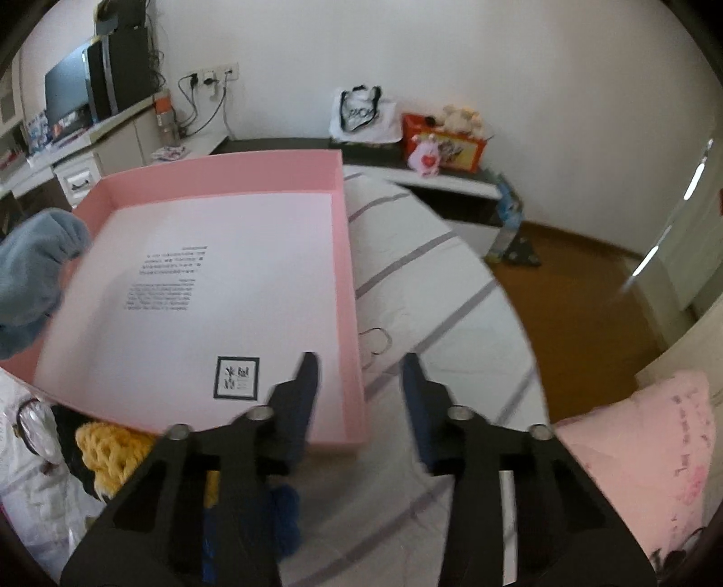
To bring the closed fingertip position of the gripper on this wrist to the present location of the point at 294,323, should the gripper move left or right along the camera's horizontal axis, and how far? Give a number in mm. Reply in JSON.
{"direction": "left", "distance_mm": 41}

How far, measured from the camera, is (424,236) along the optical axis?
238mm

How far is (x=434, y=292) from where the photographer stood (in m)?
0.200

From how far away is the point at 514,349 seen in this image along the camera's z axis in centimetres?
17.6

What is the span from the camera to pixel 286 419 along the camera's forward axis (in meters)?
0.077

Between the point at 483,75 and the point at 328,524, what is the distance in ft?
4.777

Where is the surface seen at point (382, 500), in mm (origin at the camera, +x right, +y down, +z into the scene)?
(12, 106, 111)

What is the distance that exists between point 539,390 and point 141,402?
266mm

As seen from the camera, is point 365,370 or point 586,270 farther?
point 586,270

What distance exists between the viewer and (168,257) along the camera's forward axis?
197 millimetres

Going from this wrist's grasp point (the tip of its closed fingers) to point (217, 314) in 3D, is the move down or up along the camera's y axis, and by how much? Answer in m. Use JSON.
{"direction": "up", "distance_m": 0.021}

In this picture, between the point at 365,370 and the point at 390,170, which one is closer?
the point at 365,370

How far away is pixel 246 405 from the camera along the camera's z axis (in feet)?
0.449

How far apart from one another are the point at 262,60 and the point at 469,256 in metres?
1.242

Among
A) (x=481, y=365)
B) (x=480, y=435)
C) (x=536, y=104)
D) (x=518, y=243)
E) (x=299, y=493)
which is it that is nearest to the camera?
(x=480, y=435)

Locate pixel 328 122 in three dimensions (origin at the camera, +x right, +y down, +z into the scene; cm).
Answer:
(-13.4, -77.2, 110.0)

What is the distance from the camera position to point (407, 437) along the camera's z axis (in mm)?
134

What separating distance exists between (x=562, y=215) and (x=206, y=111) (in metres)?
2.192

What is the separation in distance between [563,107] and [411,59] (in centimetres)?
84.8

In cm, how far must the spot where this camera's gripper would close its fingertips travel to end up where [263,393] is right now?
6.0

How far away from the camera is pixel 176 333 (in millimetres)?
156

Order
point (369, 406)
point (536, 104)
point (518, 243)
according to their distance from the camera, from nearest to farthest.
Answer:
point (369, 406)
point (536, 104)
point (518, 243)

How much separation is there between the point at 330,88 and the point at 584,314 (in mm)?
1759

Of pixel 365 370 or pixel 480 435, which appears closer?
pixel 480 435

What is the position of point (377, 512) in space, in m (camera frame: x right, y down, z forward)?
(0.010, 0.111, 0.106)

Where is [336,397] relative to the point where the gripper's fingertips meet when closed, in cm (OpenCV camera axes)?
(-1.3, 2.3, 1.7)

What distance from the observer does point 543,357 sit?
99.6 centimetres
